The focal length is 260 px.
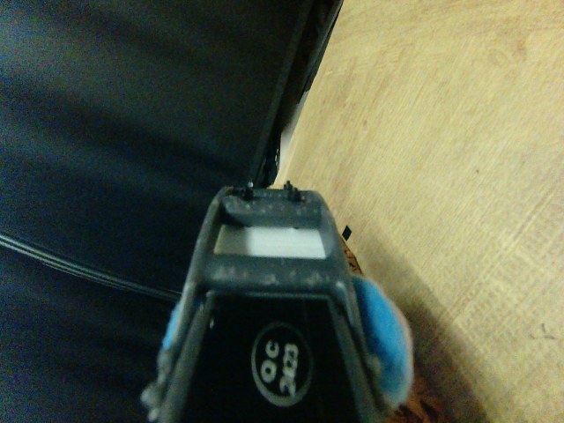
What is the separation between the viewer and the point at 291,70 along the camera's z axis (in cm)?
57.7

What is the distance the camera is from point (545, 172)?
0.381ft

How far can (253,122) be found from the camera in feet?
1.92
